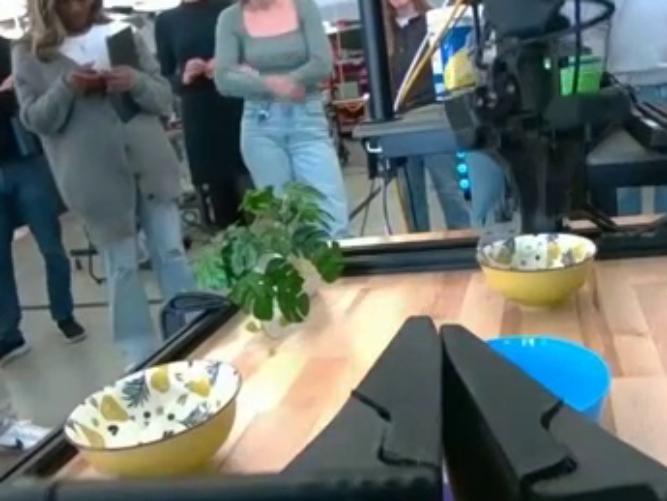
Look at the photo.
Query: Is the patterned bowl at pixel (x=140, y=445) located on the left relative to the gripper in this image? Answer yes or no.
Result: yes
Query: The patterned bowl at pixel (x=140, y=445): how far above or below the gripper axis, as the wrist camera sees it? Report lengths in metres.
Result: I'd say 0.214 m down.
